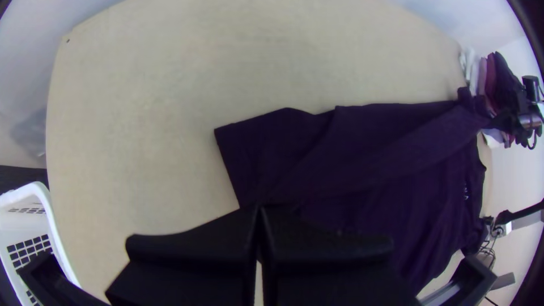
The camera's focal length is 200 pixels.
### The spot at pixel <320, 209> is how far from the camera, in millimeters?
175 millimeters

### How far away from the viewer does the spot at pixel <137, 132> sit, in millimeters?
161 millimeters

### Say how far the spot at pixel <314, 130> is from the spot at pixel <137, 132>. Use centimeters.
16.9 centimeters

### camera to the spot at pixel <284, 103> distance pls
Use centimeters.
18.6 centimeters

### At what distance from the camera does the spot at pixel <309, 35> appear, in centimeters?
20.0 centimeters

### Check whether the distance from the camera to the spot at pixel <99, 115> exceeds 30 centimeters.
no

